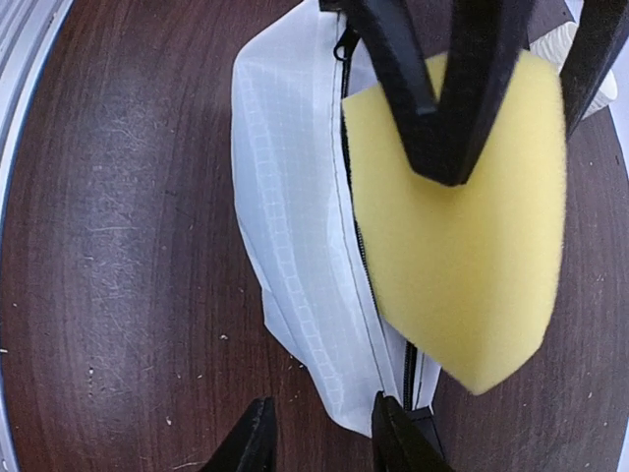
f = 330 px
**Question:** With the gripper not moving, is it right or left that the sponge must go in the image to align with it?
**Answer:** left

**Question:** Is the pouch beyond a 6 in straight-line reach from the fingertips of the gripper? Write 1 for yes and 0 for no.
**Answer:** 0

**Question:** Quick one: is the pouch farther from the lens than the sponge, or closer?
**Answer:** farther

